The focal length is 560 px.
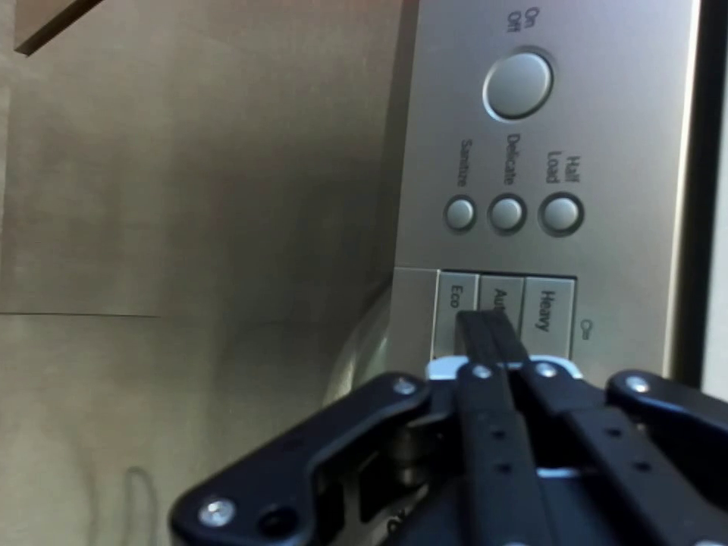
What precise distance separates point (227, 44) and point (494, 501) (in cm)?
89.5

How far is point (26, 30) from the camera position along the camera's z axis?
0.572 meters

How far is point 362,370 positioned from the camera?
0.237 m

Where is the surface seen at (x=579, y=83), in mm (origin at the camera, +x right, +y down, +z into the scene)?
(65, -57, 166)

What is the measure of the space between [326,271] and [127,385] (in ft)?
1.076

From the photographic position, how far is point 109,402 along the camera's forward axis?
76.9 cm

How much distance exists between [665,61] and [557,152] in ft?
0.121

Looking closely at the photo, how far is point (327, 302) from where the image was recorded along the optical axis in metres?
0.894

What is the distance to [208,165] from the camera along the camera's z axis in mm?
833

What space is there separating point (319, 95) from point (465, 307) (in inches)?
29.04

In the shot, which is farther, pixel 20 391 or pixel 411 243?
pixel 20 391

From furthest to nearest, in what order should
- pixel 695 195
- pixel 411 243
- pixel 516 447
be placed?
pixel 411 243 > pixel 695 195 > pixel 516 447

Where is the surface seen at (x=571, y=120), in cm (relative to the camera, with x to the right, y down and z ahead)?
(6.3, -4.6, 16.7)

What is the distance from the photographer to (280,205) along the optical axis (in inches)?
34.22

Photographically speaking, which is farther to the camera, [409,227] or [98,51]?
[98,51]

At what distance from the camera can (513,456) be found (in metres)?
0.090

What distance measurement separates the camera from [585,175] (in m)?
0.164

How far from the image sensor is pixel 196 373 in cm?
83.7

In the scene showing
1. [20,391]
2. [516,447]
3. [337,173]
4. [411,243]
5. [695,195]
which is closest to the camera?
[516,447]

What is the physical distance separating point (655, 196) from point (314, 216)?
2.443 ft

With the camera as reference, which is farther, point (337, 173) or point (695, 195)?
point (337, 173)

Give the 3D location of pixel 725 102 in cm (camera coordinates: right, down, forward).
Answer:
(9.6, -4.5, 14.4)

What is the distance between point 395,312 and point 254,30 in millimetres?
798
